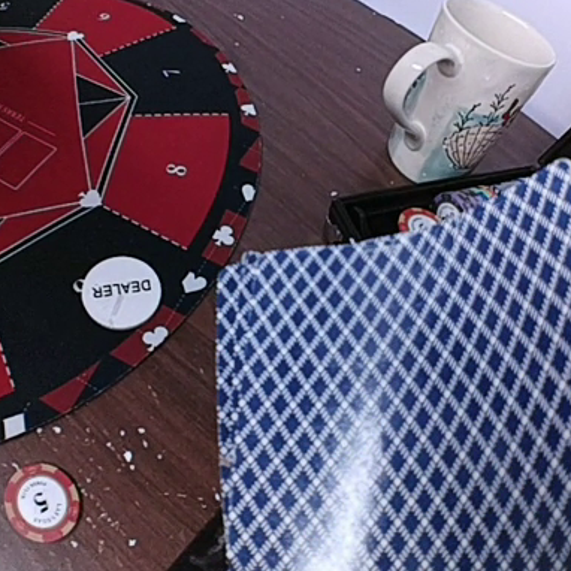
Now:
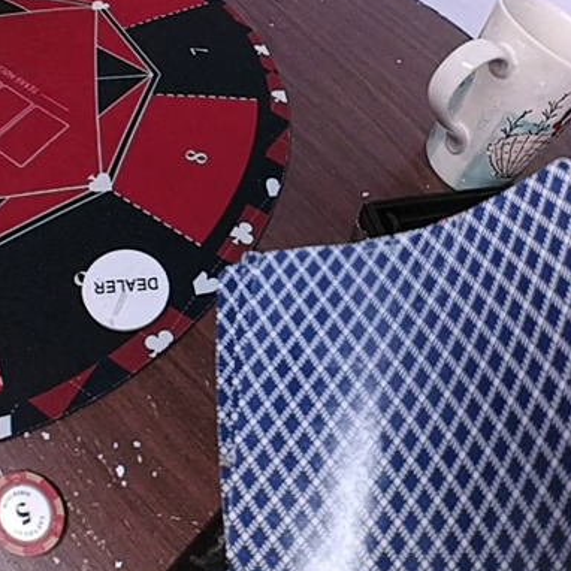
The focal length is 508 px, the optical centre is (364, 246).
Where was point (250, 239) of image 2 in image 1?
[231, 241]
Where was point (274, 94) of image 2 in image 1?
[243, 108]
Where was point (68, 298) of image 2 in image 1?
[69, 304]
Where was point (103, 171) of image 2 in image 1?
[92, 188]
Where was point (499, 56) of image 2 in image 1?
[446, 56]
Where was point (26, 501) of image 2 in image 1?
[42, 491]
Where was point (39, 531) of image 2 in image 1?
[57, 517]
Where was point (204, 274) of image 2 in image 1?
[191, 274]
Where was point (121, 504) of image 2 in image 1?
[131, 486]
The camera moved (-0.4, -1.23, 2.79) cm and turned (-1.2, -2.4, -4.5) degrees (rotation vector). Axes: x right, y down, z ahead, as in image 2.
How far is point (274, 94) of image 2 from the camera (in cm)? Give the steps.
In image 1: (243, 108)
Lens distortion: too large to triangulate
Depth ~ 36.8 cm
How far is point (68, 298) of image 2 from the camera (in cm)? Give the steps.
In image 1: (69, 304)
Lens distortion: too large to triangulate
Depth ~ 23.2 cm
